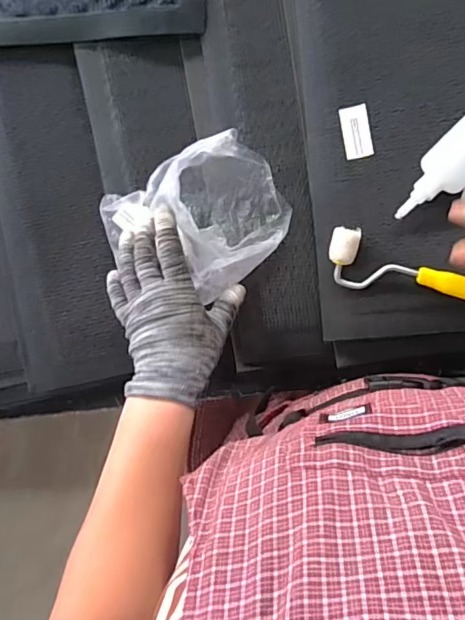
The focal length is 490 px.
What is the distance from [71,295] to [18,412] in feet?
0.64

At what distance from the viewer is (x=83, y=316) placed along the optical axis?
0.54 meters

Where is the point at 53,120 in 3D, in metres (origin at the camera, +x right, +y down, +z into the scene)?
(-0.197, -0.208, 0.534)

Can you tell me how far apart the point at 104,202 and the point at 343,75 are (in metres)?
0.27

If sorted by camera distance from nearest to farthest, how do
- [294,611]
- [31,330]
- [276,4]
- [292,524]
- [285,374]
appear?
[294,611]
[292,524]
[276,4]
[31,330]
[285,374]

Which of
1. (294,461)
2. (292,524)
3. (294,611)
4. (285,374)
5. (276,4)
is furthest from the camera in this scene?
(285,374)

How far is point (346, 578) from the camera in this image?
227 millimetres

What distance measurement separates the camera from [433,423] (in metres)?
0.30

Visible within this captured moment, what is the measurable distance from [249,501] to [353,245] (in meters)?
0.27

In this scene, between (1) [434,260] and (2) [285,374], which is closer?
(1) [434,260]

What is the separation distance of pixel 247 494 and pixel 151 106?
412mm

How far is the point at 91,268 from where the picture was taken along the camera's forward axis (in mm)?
549

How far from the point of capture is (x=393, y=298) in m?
0.47

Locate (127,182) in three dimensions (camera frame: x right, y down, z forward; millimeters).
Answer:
(-114, -139, 529)

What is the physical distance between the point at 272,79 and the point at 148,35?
0.450ft

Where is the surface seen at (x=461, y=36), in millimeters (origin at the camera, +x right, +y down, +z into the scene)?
(214, -255, 453)

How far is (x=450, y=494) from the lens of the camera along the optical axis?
25.7 centimetres

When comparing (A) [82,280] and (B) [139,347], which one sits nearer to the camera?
(B) [139,347]

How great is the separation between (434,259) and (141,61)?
0.36 metres

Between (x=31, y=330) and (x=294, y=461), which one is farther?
(x=31, y=330)

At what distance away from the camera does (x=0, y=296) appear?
1.816 ft

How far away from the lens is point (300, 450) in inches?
11.77

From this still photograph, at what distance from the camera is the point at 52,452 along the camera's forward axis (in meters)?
1.64
